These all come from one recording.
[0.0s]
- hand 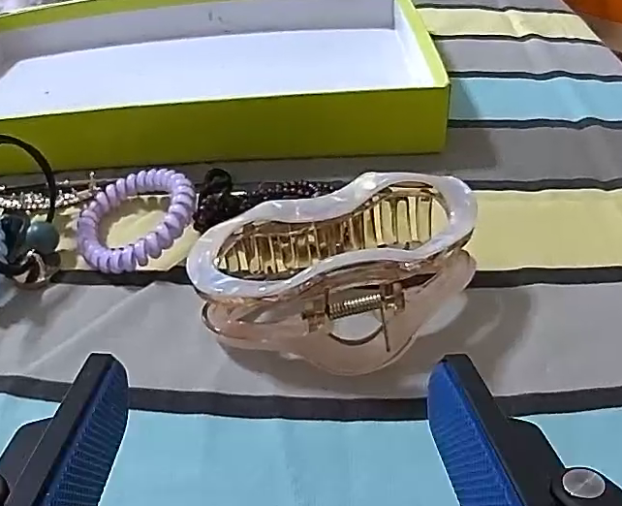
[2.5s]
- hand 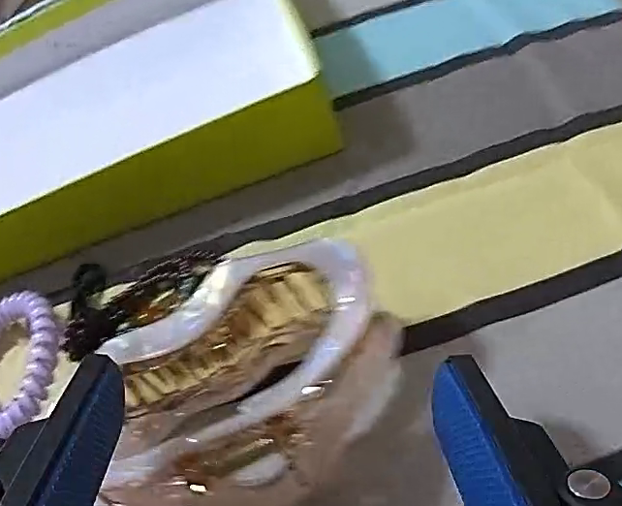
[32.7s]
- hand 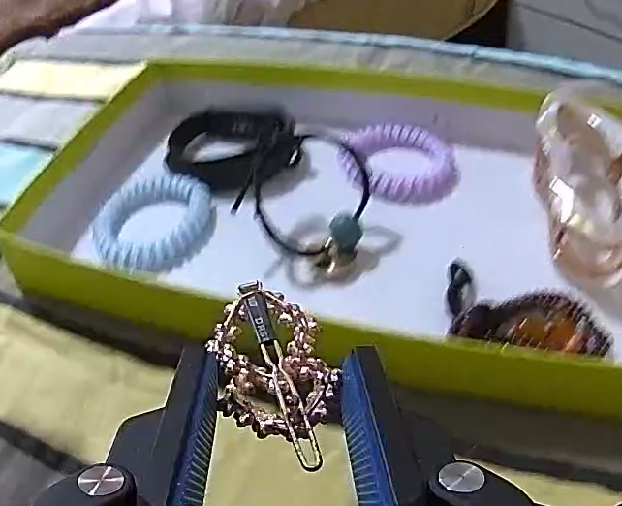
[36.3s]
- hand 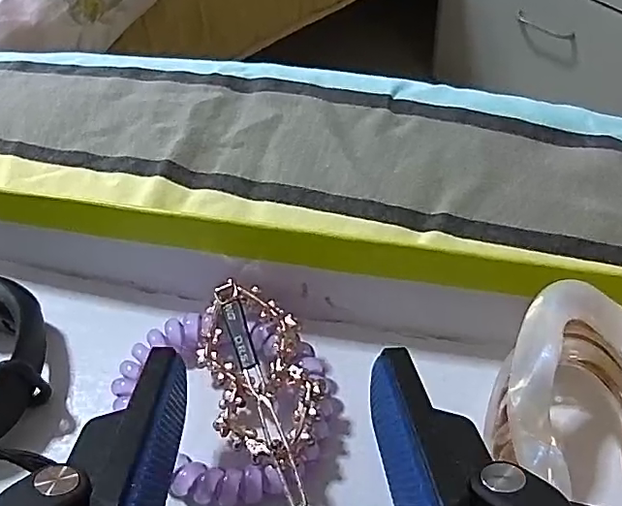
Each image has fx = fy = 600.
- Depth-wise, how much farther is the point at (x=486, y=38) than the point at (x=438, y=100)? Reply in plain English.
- Estimated 662 millimeters.
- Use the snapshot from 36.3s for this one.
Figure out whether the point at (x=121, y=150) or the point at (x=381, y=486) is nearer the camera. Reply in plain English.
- It looks like the point at (x=381, y=486) is nearer.
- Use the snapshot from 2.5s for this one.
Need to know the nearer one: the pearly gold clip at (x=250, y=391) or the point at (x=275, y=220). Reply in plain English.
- I'd say the pearly gold clip at (x=250, y=391).
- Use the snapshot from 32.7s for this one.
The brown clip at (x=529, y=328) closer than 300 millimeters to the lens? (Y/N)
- Y
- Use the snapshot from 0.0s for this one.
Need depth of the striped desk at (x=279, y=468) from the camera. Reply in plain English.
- About 154 millimeters from the camera.
